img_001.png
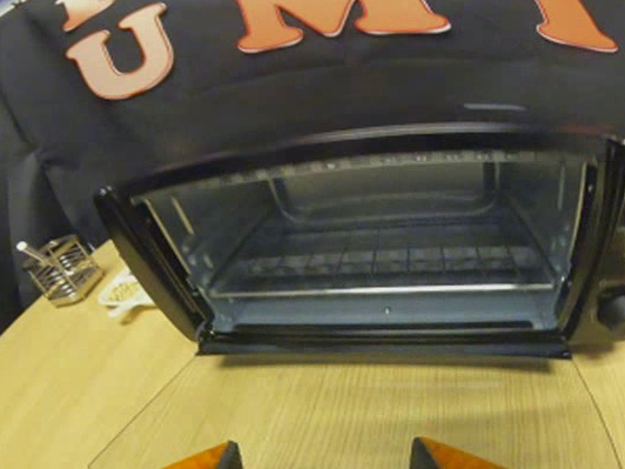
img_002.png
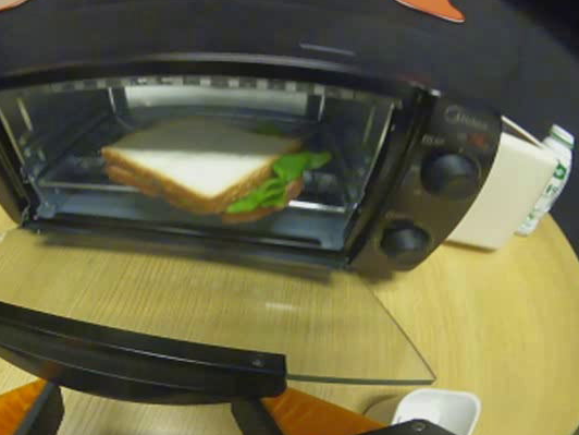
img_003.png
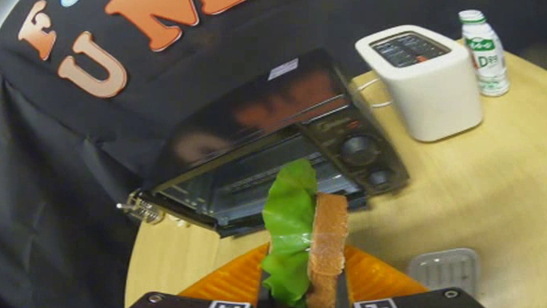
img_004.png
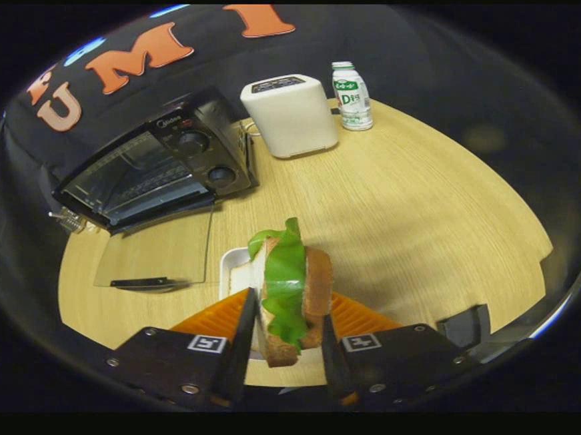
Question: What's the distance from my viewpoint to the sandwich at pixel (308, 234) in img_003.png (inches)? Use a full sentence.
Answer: The distance from the camera to the sandwich at pixel (308, 234) in img_003.png is 4.4in.

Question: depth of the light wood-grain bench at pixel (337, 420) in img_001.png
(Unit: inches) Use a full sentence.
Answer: The depth of the light wood-grain bench at pixel (337, 420) in img_001.png is 9.8in.

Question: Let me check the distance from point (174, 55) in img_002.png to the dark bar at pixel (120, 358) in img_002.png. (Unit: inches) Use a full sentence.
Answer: The segment joining point (174, 55) in img_002.png and the dark bar at pixel (120, 358) in img_002.png has a length of 7.0in.

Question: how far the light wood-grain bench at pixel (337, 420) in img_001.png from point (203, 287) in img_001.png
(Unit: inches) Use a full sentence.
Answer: The direct distance between the light wood-grain bench at pixel (337, 420) in img_001.png and point (203, 287) in img_001.png works out to 7.1in.

